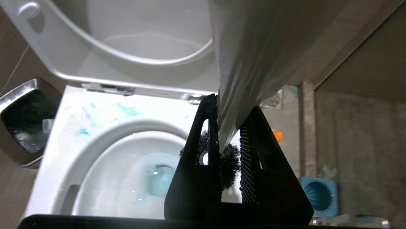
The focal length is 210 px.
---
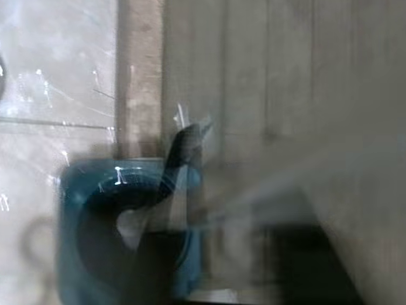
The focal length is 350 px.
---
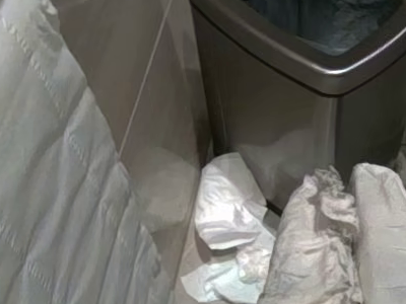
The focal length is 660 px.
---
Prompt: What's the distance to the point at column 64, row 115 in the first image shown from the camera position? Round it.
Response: 43 cm

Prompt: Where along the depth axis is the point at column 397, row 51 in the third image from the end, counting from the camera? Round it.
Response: 61 cm

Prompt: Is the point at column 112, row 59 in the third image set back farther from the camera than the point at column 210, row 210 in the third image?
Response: No

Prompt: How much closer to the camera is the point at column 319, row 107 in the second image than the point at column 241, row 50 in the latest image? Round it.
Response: 16 cm

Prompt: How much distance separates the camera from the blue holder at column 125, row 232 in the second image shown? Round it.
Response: 25 cm

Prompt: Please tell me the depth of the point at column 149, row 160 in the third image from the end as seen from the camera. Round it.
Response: 55 cm

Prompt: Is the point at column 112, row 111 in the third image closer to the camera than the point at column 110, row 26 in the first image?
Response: No

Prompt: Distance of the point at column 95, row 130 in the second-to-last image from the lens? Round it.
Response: 40 cm

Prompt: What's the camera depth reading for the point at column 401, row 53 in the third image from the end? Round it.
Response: 61 cm

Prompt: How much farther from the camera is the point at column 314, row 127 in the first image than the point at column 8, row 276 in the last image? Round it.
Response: 62 cm

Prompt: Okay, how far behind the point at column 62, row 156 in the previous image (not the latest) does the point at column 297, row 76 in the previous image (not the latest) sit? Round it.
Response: 13 cm

